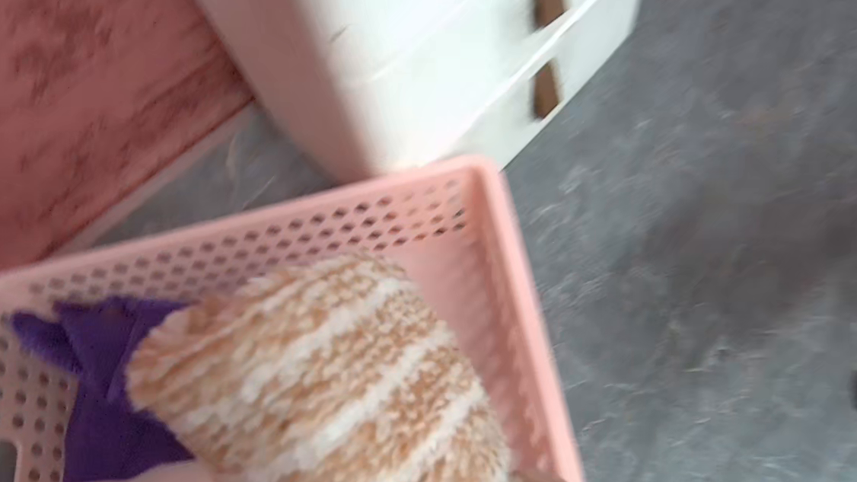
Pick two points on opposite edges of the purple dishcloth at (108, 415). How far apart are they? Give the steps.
Physical size: about 11.0 cm
Edges: (96, 303), (115, 479)
Size in pixels = sqrt((115 - 96)^2 + (479 - 303)^2) = 177 px
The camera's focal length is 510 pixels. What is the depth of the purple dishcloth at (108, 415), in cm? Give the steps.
Depth = focal length * physical size / size in pixels = 510 * 11.0 / 177 = 31.7 cm
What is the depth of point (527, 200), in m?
0.391
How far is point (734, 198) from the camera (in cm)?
37.0
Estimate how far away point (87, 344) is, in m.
0.322
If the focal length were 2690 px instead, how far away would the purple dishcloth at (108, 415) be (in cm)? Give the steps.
Depth = focal length * physical size / size in pixels = 2690 * 11.0 / 177 = 167.2 cm
